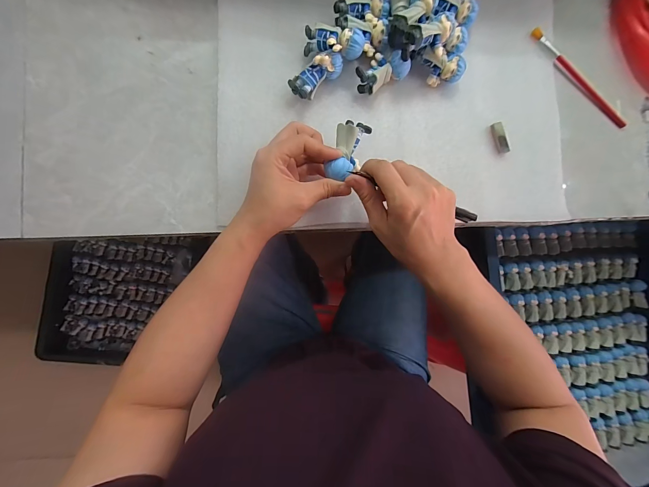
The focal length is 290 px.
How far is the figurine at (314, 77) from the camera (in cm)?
31.7
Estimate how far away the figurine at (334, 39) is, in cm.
31.3
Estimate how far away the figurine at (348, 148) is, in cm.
28.8
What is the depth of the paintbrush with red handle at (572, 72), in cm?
36.5
